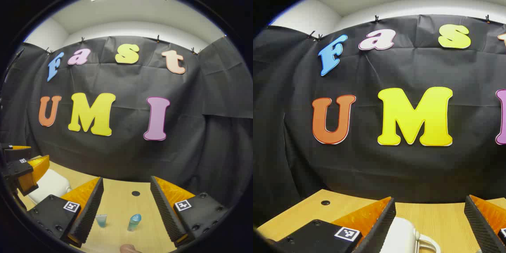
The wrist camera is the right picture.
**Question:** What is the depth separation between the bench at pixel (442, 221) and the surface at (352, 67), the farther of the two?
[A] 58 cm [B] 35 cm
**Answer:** B

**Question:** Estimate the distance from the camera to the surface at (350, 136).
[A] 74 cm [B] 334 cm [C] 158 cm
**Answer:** A

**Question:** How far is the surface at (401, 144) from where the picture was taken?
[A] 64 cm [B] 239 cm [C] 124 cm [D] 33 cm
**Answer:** A

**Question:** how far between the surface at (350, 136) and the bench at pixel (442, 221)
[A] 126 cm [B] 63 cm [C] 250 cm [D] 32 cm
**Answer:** B

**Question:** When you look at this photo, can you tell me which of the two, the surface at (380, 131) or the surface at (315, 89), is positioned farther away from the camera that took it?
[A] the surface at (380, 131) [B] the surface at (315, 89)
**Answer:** B

